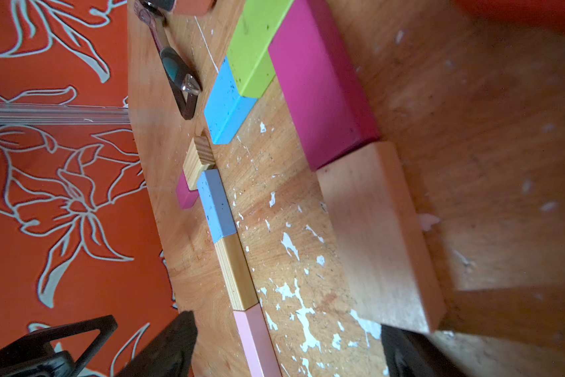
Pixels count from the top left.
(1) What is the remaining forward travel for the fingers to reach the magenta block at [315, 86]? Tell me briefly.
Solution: 0.034 meters or so.
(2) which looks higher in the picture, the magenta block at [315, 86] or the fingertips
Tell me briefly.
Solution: In the picture, the magenta block at [315, 86] appears higher than the fingertips.
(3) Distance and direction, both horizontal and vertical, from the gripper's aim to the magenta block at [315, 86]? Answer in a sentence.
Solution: Correction is 0.009 meters right and 0.084 meters up.
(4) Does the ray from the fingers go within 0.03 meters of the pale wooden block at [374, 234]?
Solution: no
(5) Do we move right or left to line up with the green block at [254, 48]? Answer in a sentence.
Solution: That's left.
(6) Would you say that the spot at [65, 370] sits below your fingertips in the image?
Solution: Yes.
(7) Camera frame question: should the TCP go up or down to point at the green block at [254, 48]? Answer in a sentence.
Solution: It's up.
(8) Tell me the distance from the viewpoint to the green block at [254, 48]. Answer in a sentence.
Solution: I'd estimate 0.114 meters.
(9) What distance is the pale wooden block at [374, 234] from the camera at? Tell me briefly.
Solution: Looks like 0.080 meters.
